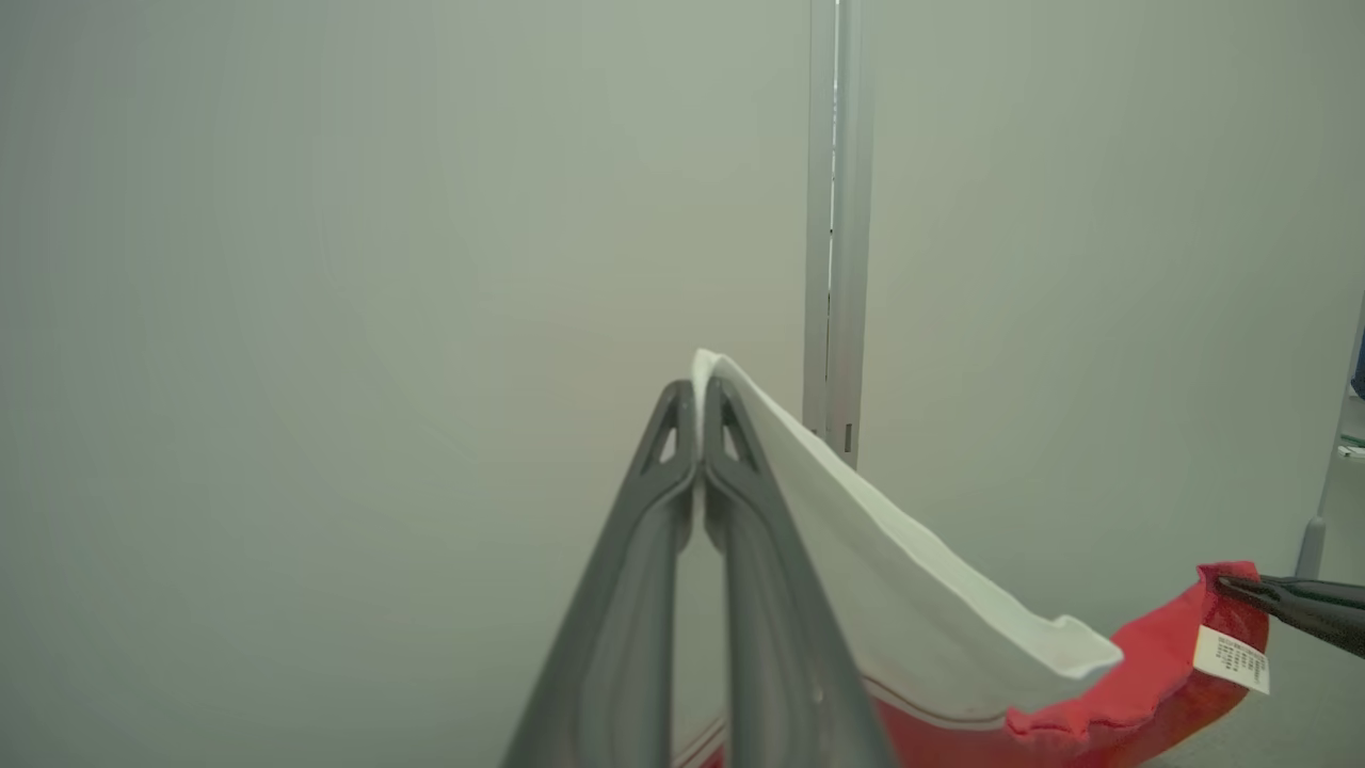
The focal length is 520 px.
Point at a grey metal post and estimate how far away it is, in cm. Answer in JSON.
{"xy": [845, 214], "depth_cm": 54.9}
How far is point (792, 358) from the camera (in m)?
0.578
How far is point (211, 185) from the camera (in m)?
0.404
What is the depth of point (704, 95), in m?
0.494
